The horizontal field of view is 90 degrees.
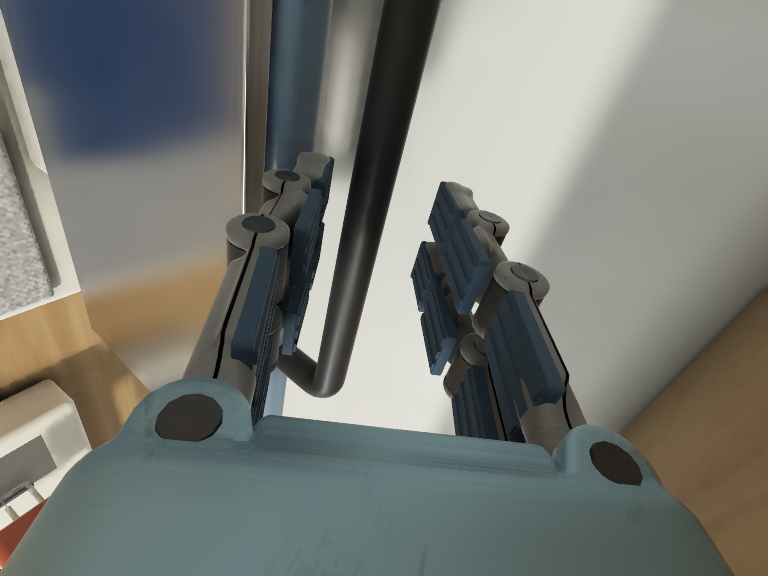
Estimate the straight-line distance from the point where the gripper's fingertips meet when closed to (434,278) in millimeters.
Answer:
26

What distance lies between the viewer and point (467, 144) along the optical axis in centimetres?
30.6

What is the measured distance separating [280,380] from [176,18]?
204mm

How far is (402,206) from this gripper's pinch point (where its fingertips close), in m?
0.221

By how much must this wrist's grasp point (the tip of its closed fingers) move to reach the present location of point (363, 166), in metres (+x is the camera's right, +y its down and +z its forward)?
(-0.005, -0.030, -0.003)

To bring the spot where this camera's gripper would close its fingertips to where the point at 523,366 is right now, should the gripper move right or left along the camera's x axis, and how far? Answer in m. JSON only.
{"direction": "right", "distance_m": 0.032}

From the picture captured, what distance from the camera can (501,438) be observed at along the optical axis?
9.4cm

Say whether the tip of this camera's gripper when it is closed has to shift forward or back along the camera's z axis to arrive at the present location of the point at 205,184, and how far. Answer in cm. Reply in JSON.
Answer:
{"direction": "forward", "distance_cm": 3.0}

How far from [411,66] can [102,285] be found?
1.064 feet

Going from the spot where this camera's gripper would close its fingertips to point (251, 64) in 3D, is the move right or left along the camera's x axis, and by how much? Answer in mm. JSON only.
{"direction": "left", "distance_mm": 45}

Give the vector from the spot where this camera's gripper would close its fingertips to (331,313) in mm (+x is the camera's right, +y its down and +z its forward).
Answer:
(-23, 29, 40)

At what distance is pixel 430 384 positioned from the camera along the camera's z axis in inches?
17.08

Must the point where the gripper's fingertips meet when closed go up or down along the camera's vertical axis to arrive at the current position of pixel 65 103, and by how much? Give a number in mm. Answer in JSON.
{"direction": "up", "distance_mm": 97}

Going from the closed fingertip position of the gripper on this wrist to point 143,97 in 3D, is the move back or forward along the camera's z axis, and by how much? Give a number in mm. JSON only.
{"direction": "forward", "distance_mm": 34}

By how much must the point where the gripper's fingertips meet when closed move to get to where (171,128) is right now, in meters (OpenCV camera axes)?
(-0.096, -0.057, 0.029)

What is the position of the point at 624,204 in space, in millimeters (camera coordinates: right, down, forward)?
(169, -59, 268)

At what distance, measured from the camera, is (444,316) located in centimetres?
12.8

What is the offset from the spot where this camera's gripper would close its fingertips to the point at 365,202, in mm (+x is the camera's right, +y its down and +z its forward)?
(-5, -17, 4)

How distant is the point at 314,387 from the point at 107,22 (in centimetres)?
20.6

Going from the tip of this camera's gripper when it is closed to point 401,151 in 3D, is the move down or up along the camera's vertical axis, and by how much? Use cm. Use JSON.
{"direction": "up", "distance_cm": 3.5}
